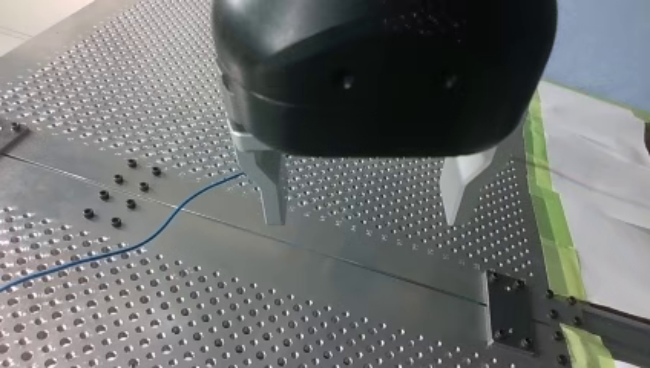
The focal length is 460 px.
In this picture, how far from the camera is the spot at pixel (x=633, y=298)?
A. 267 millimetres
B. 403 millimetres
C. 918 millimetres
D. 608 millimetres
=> D. 608 millimetres
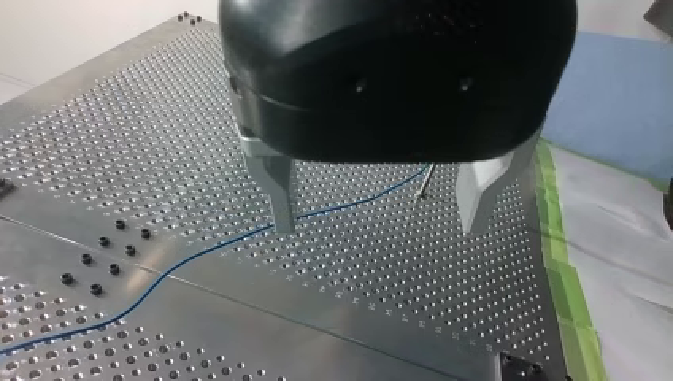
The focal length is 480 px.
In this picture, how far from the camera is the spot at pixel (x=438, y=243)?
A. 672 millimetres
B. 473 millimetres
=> A. 672 millimetres
